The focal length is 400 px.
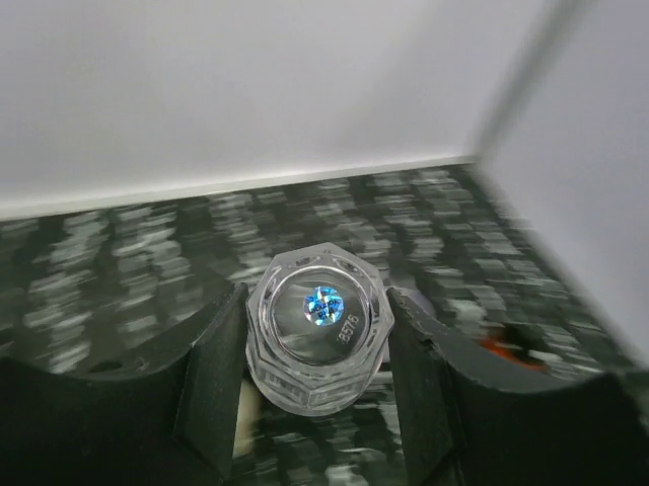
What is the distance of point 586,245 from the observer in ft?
2.585

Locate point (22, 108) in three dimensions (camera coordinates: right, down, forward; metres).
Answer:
(-0.417, -0.190, 0.538)

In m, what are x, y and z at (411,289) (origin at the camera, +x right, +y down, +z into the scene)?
(0.146, 0.073, 0.678)

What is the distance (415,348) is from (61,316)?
0.585 m

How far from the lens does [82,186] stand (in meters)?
0.663

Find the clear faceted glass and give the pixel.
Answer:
[319,309]

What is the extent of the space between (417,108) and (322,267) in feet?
2.433

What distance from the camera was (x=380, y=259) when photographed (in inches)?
27.89

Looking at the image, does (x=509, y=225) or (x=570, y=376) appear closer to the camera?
(x=570, y=376)

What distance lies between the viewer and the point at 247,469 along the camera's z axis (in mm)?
465

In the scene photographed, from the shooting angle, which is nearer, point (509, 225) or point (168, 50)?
point (168, 50)

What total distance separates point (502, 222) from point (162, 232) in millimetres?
671

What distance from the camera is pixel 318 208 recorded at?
0.760 m

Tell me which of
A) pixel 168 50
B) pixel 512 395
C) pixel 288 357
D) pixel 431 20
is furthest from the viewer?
pixel 431 20

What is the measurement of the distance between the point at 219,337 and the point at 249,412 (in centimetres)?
37.8

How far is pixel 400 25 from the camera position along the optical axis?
637 millimetres

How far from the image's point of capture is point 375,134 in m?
0.810

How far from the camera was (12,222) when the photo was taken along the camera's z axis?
0.618 metres
